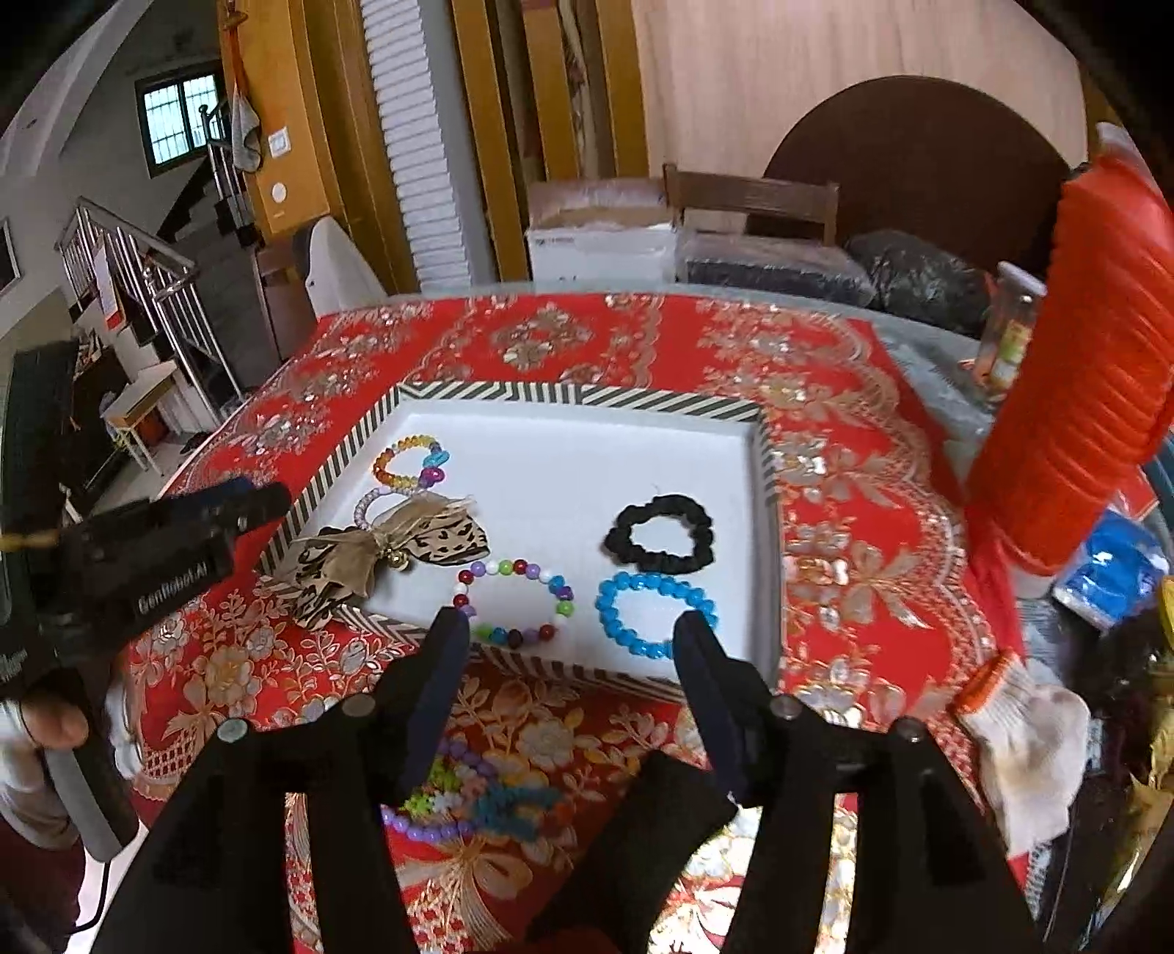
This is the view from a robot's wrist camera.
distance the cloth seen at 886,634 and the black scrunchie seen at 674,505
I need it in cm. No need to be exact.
Around 16 cm, point to point.

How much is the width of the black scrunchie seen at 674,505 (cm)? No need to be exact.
I'd put it at 7 cm.

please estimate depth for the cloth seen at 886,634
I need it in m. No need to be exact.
0.21 m, roughly.

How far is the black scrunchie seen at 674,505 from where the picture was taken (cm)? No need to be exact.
Close to 29 cm.

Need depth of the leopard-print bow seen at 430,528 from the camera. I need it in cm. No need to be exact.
Close to 28 cm.

